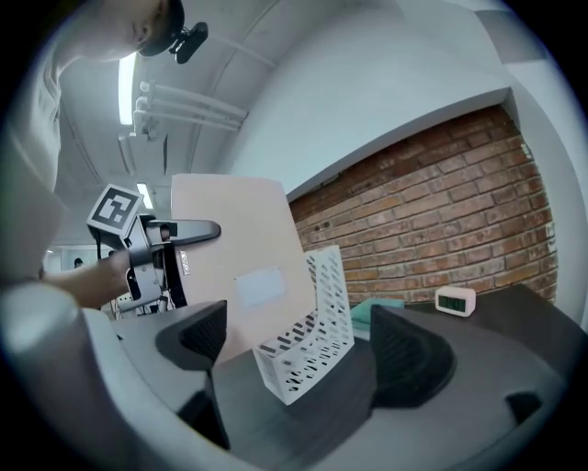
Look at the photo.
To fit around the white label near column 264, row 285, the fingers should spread 60 millimeters.
